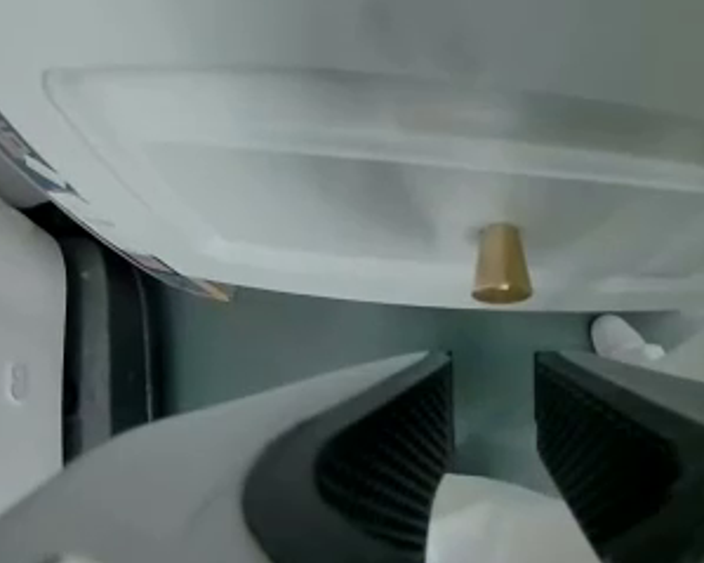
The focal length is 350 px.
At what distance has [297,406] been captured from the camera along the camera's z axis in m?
0.090

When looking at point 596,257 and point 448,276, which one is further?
point 448,276

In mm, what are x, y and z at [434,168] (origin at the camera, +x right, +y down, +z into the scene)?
(20, -28, 86)

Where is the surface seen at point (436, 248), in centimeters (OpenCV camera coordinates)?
(3.1, -1.2, 13.3)

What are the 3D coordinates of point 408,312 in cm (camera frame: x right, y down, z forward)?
(11.2, 6.4, 74.9)

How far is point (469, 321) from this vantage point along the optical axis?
0.719 meters

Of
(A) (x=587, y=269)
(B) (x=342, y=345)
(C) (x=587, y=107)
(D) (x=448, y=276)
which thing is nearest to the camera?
(C) (x=587, y=107)

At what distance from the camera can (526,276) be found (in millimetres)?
98

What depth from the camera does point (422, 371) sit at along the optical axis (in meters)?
0.107

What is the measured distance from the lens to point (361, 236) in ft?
0.443

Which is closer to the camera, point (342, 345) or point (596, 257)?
point (596, 257)

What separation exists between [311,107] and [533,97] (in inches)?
1.95

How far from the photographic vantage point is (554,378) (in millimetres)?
94

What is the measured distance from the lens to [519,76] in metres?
0.051

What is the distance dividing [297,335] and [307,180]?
0.714 meters

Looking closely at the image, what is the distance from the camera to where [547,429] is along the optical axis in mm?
104

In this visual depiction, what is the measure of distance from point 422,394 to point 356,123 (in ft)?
0.248

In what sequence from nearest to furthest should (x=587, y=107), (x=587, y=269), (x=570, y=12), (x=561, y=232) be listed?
(x=570, y=12), (x=587, y=107), (x=561, y=232), (x=587, y=269)

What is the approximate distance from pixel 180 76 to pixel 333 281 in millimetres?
128

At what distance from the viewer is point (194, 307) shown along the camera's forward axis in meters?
0.860

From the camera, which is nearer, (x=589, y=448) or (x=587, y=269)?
(x=589, y=448)

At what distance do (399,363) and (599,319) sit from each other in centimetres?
73.7

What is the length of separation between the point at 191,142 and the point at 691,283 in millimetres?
223
